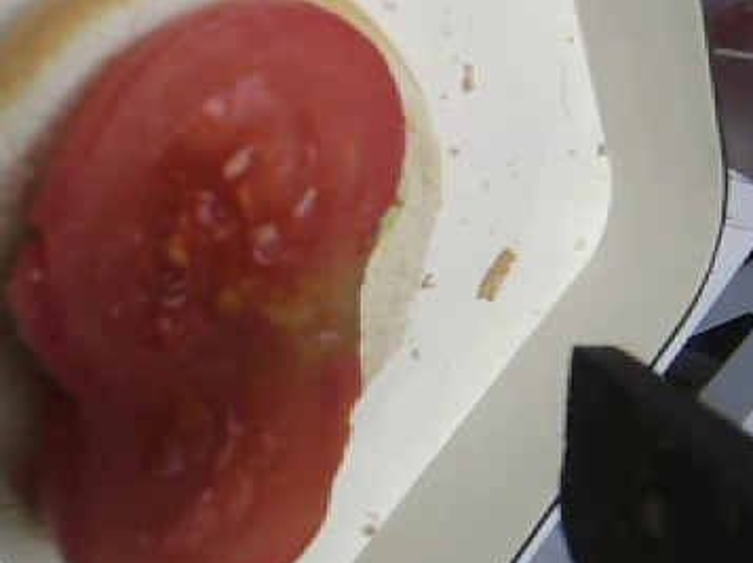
Operator: Check the distance from my fingertips to the tomato slice @ 211,203. [centimeters]
Robot: 2.9
